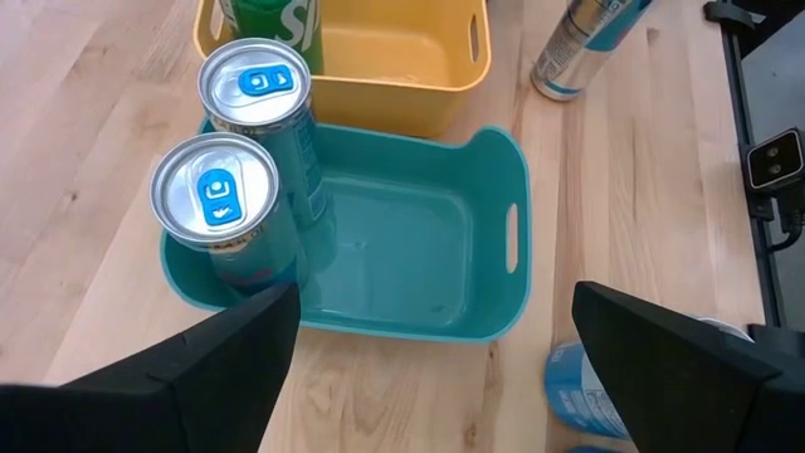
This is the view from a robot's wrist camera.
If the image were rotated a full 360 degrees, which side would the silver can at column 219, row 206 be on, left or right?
left
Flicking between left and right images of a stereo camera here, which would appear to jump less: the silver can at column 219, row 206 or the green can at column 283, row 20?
the green can
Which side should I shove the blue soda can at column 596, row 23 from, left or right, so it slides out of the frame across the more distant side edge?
right
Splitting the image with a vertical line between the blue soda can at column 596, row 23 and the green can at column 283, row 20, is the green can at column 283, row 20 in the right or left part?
left
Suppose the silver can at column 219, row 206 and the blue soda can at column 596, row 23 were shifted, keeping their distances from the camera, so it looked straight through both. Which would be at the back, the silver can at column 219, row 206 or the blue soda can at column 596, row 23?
the blue soda can
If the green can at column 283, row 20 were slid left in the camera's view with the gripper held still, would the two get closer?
no
